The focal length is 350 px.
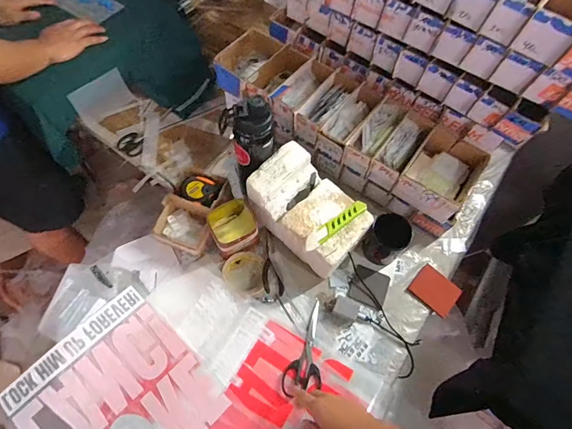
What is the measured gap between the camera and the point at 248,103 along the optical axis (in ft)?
1.960

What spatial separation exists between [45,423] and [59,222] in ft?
2.312

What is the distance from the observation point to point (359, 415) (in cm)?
51.0

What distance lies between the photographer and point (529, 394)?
1050 millimetres

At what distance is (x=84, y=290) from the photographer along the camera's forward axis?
2.193 ft

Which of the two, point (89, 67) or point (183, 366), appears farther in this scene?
point (89, 67)

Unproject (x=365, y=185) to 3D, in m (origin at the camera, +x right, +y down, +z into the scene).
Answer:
(0.183, -0.067, 0.807)

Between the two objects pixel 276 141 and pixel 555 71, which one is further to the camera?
pixel 276 141

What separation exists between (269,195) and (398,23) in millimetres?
431

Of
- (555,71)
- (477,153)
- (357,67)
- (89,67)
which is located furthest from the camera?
(89,67)

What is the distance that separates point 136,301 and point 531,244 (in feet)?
3.539

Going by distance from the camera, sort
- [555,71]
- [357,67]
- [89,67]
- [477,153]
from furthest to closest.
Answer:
[89,67]
[357,67]
[477,153]
[555,71]

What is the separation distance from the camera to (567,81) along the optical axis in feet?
1.975

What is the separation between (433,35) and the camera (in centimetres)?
67.9

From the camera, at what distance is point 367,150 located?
75.0 centimetres

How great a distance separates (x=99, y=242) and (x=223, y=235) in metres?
0.405

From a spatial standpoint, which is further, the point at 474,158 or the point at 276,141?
the point at 276,141

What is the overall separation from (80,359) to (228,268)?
1.017 feet

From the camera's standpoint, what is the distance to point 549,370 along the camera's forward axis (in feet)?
3.313

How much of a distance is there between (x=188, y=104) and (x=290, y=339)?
672 mm

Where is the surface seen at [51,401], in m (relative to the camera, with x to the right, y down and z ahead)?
(-0.405, 0.324, 0.607)

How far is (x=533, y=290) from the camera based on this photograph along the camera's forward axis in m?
1.067

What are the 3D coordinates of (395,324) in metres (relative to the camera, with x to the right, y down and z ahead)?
(0.221, 0.223, 0.708)
